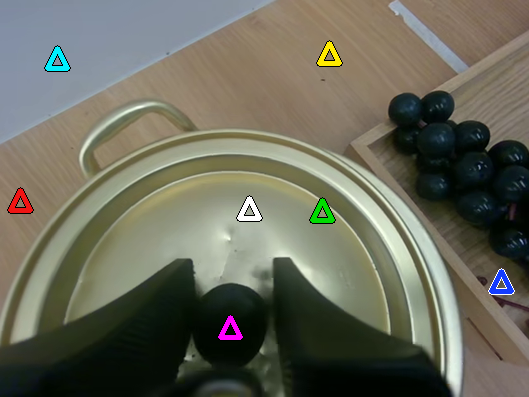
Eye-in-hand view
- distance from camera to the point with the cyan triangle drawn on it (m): 0.244
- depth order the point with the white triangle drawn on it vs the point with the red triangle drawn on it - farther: point with the red triangle drawn on it
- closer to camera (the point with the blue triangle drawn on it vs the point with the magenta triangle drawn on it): point with the magenta triangle drawn on it
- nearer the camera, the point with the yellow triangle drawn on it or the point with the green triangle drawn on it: point with the green triangle drawn on it
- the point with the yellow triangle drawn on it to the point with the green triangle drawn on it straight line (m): 0.167
